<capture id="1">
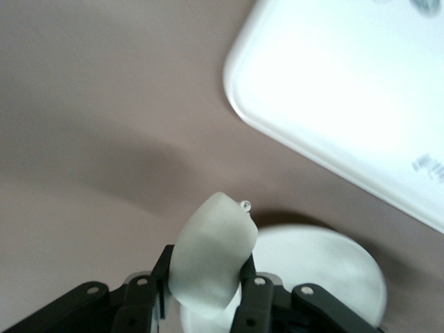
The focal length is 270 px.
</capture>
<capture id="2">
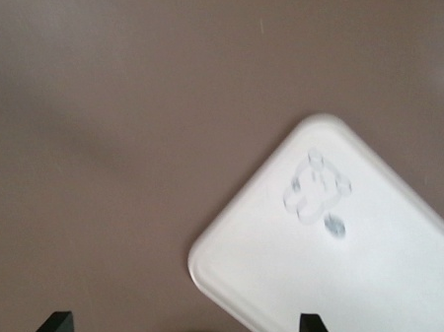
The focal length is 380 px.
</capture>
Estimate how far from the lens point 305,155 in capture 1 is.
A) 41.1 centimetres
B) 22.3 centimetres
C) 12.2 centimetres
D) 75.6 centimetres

B)

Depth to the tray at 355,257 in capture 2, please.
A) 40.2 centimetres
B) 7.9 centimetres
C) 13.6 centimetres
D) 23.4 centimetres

A)

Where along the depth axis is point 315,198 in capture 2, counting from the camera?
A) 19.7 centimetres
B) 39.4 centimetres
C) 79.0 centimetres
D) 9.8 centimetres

B)

